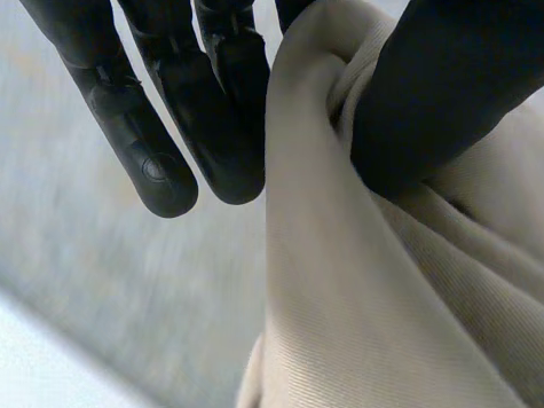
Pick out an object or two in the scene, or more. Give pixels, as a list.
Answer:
- beige garment [403, 308]

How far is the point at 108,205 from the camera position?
20.02 inches

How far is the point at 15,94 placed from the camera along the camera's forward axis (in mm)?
510

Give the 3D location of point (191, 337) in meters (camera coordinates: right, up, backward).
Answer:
(-0.090, -0.150, -0.507)

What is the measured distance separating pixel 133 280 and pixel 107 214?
7.9cm

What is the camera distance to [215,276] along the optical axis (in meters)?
0.508

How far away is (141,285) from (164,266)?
34 millimetres

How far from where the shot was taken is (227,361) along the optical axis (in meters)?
0.507

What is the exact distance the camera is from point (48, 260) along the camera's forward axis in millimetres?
508

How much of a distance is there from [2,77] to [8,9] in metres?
0.076

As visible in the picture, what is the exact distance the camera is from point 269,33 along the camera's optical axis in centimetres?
51.1

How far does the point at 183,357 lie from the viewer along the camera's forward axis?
507 mm

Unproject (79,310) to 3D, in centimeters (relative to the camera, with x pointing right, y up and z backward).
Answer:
(-21.5, -11.9, -50.7)

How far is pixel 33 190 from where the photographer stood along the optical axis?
1.669 feet

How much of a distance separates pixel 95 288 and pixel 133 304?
0.150 feet
